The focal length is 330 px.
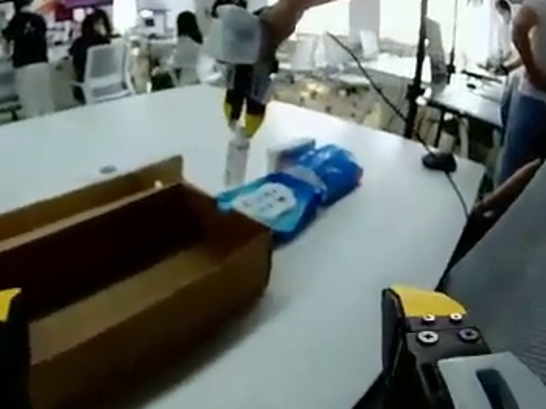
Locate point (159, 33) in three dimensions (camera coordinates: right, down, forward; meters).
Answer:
(-1.360, -2.107, 3.493)

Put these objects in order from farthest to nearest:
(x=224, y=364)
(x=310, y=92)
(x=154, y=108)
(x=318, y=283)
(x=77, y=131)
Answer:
(x=310, y=92) > (x=154, y=108) > (x=77, y=131) > (x=318, y=283) > (x=224, y=364)

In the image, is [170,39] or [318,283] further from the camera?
[170,39]

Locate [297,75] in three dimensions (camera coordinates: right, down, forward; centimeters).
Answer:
(37.7, -170.9, 419.2)

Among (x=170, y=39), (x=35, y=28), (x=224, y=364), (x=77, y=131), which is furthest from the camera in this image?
(x=170, y=39)

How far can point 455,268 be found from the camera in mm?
410

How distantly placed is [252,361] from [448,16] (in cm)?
506.2

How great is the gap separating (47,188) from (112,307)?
34.7 centimetres

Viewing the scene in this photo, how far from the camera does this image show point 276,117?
0.975 metres

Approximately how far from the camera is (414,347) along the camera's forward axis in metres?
0.082

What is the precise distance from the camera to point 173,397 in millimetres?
256

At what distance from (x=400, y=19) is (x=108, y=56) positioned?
4.157m

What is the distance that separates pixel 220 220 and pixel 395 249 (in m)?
0.264

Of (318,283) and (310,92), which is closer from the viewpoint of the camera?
(318,283)

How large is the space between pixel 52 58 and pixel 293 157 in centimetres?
296.1

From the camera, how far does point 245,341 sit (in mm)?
324

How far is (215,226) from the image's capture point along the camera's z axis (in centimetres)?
40.1

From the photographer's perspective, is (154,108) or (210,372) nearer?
(210,372)

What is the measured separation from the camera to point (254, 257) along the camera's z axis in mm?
332

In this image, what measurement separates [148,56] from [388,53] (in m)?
3.488

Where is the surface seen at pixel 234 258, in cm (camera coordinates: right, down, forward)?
(-3.5, 5.1, 30.4)

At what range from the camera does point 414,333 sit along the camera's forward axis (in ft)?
0.291

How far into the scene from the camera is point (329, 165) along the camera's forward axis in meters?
0.578
